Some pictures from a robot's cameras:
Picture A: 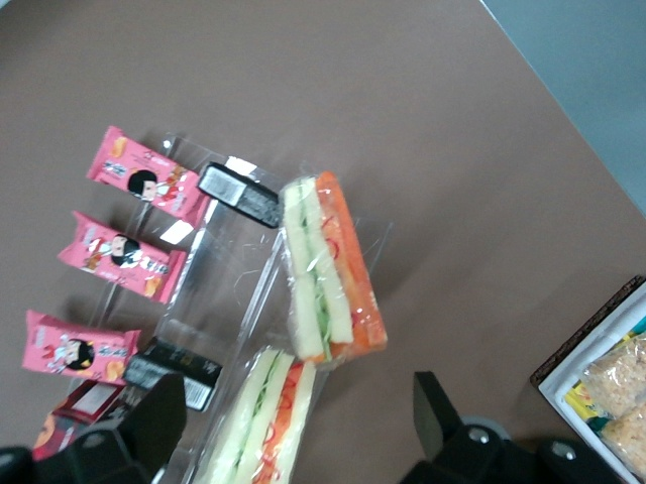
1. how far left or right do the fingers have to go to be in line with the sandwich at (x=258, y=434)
3.9 centimetres left
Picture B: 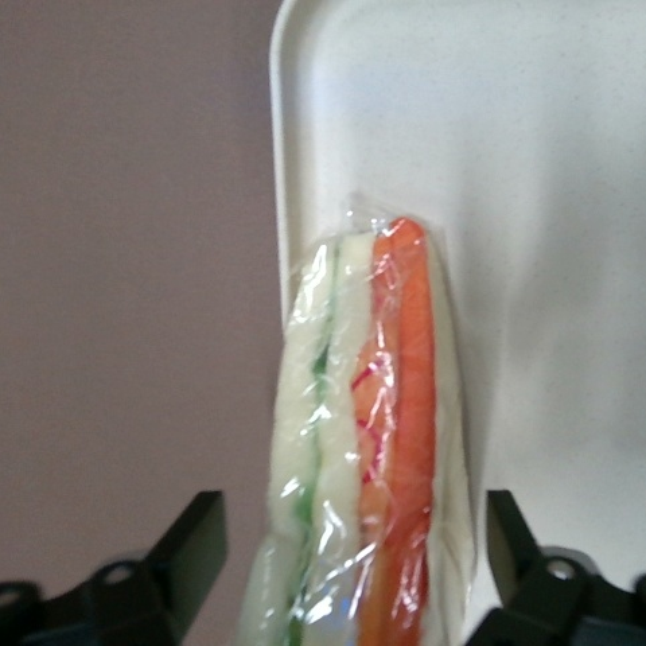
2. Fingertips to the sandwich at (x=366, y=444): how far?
~2.4 centimetres
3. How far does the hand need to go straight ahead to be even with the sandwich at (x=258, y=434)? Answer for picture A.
~10.7 centimetres
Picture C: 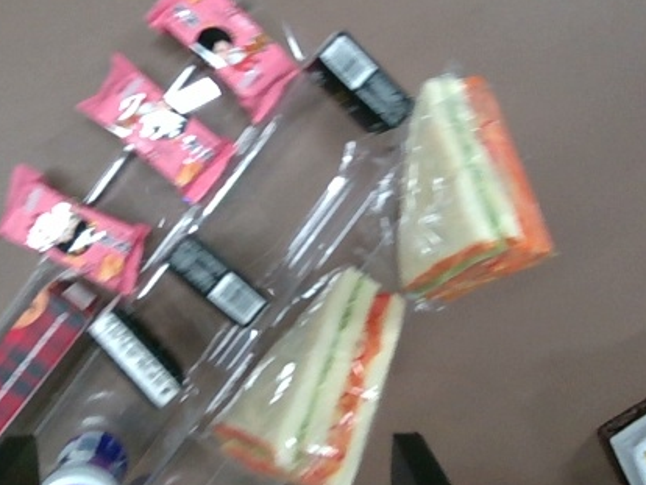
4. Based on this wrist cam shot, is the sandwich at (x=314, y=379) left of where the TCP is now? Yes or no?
No
